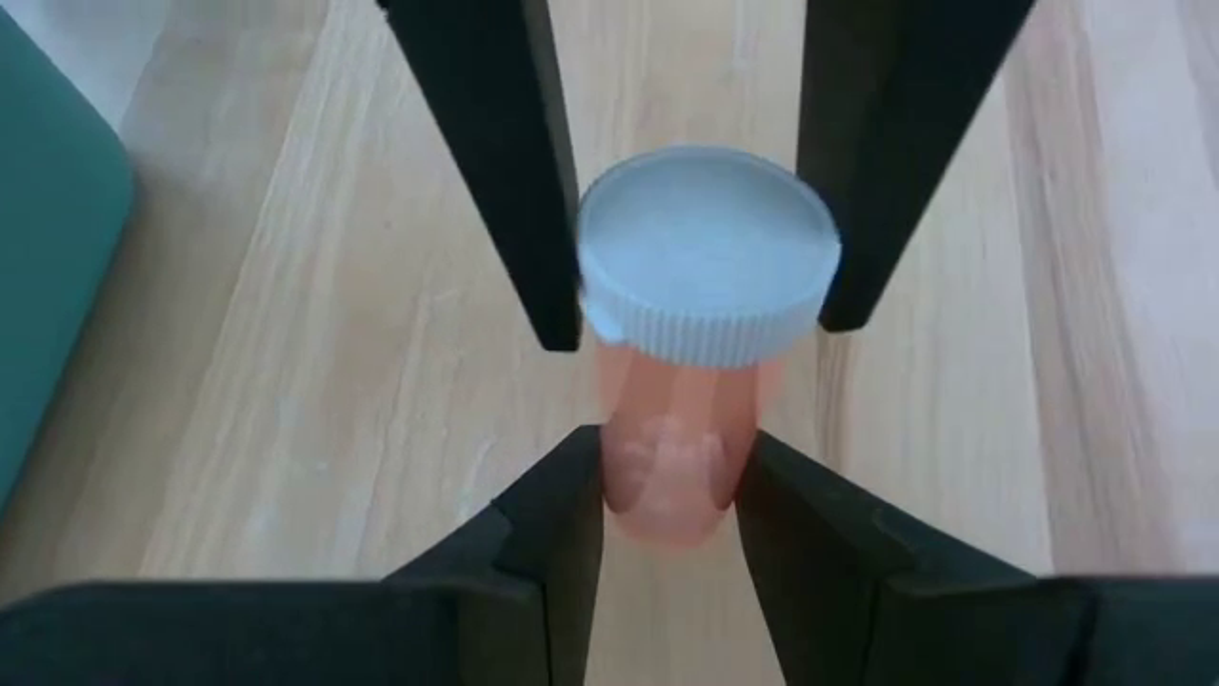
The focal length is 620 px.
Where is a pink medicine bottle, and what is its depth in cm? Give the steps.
Position in the image: (709, 237)
Edge pixels: (596, 355), (804, 334)
Size in the image = sqrt((804 - 596)**2 + (355 - 334)**2) = 209 px
Physical size ~ 2.1 cm
Depth = focal length * physical size / size in the image = 620 * 2.1 / 209 = 6.2 cm
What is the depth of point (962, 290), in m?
0.141
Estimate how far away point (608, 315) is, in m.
0.058
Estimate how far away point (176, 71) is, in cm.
17.0
